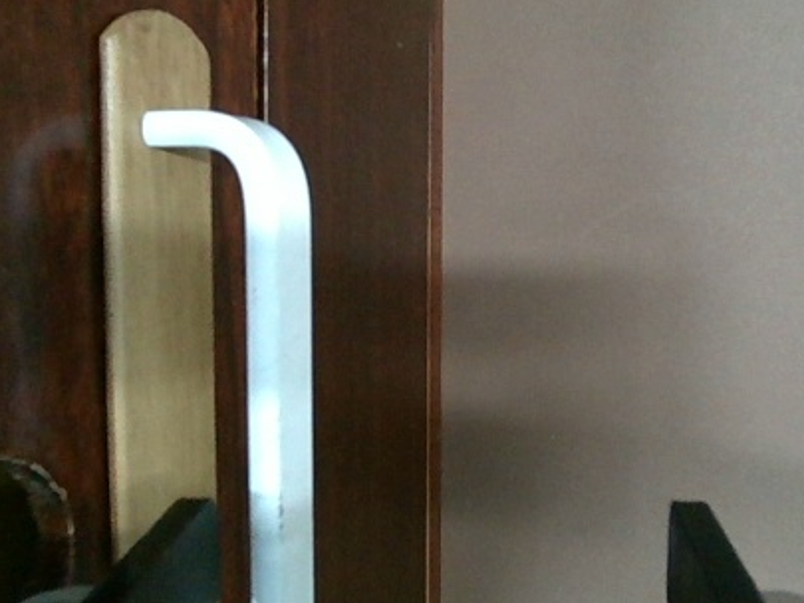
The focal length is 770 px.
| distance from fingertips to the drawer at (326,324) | 84 millimeters |
